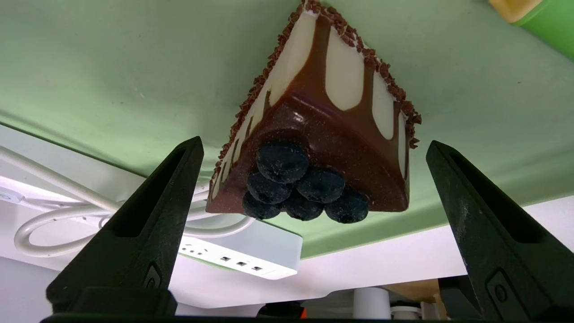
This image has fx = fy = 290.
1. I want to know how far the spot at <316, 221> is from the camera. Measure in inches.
8.9 inches
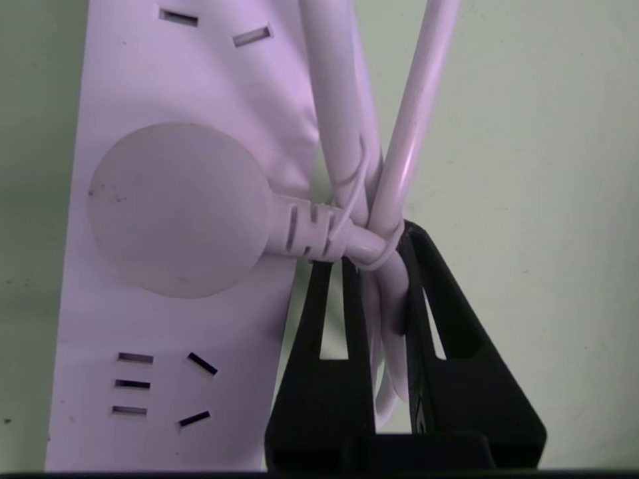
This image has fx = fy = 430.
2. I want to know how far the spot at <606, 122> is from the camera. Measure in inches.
6.5 inches
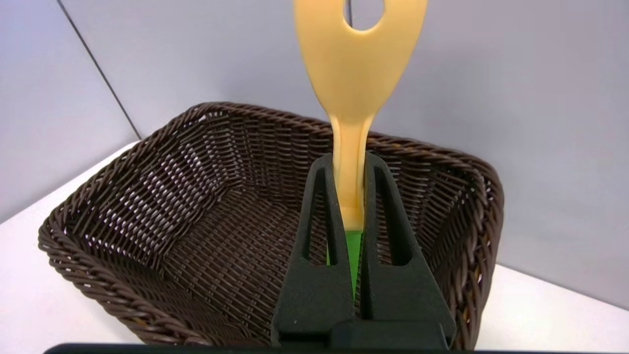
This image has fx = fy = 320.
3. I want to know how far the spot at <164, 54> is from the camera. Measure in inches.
13.9 inches
